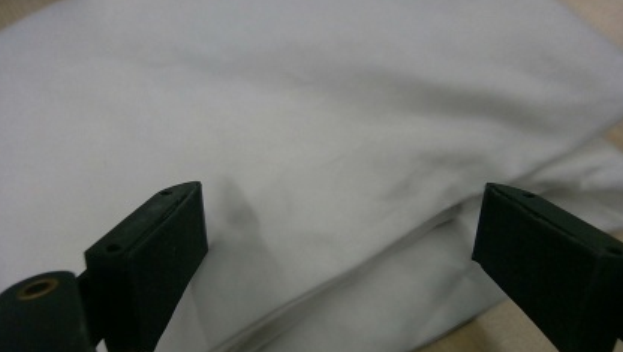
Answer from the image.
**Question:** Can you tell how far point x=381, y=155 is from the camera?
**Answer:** Roughly 13.3 cm from the viewpoint.

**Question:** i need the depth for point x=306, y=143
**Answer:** I'd estimate 13.8 cm.

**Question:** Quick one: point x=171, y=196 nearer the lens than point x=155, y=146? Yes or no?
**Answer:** Yes.

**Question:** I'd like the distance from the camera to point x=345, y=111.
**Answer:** Maybe 14.4 cm.

